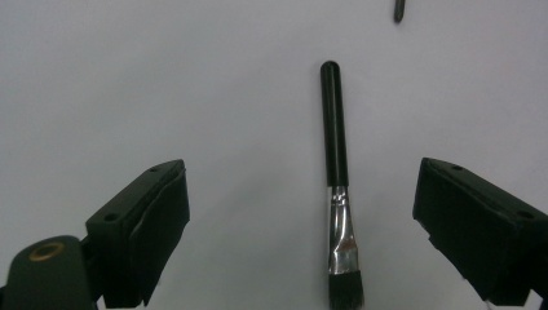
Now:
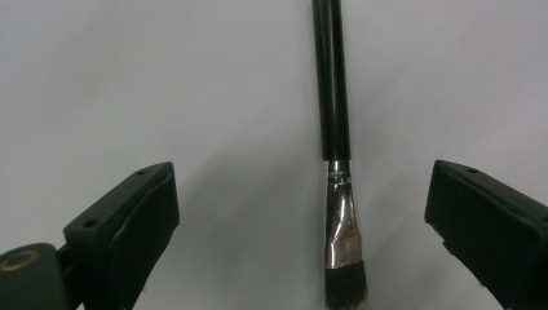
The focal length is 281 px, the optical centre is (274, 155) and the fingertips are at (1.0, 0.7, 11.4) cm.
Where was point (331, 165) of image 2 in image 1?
[334, 190]
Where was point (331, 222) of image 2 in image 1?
[334, 235]
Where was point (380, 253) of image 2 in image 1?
[374, 266]
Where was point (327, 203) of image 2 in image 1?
[330, 220]
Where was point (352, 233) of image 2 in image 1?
[350, 245]
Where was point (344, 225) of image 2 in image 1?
[344, 237]
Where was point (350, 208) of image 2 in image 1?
[349, 224]
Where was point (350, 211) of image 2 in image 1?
[349, 226]
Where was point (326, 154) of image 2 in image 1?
[329, 181]
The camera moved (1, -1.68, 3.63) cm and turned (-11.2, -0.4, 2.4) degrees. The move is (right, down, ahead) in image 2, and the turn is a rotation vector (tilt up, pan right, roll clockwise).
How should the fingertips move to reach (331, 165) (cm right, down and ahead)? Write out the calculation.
Same point in image 1: (334, 190)
Lens distortion: small
With the camera's turn undone = (334, 190) rotated by (11.2, 0.4, -2.4) degrees = (336, 132)
Shift in y = 132 - 165 = -33 px
Pixels from centre = 132 - 155 = -23 px
Depth = (focal length * move down - pixels from centre * move ahead) / shift = (281 * (-1.68) - (-23) * 3.63) / (-33) = (-472.08 - (-83.49)) / (-33) = -388.59 / (-33) = 11.8 cm
Right of the camera = (x - centre x) * depth / focal length = (331 - 274) * 11.8 / 281 = 2.4 cm
Down from the camera = (y - centre y) * depth / focal length = (165 - 155) * 11.8 / 281 = 0.4 cm
Offset = (right, down, depth) - fingertips = (2.4, 0.4, 11.8) - (1.0, 0.7, 11.4) = (1.4, -0.3, 0.4) cm
Would closing now pinch that exact spot? maybe
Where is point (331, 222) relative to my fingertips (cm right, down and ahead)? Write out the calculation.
Same point in image 1: (334, 235)
Lens distortion: small
With the camera's turn undone = (334, 235) rotated by (11.2, 0.4, -2.4) degrees = (336, 176)
Shift in y = 176 - 222 = -46 px
Pixels from centre = 176 - 155 = 21 px
Depth = (focal length * move down - pixels from centre * move ahead) / shift = (281 * (-1.68) - 21 * 3.63) / (-46) = (-472.08 - 76.23) / (-46) = -548.31 / (-46) = 11.9 cm
Right of the camera = (x - centre x) * depth / focal length = (331 - 274) * 11.9 / 281 = 2.4 cm
Down from the camera = (y - centre y) * depth / focal length = (222 - 155) * 11.9 / 281 = 2.8 cm
Offset = (right, down, depth) - fingertips = (2.4, 2.8, 11.9) - (1.0, 0.7, 11.4) = (1.4, 2.1, 0.5) cm
Would closing now pinch that exact spot? no
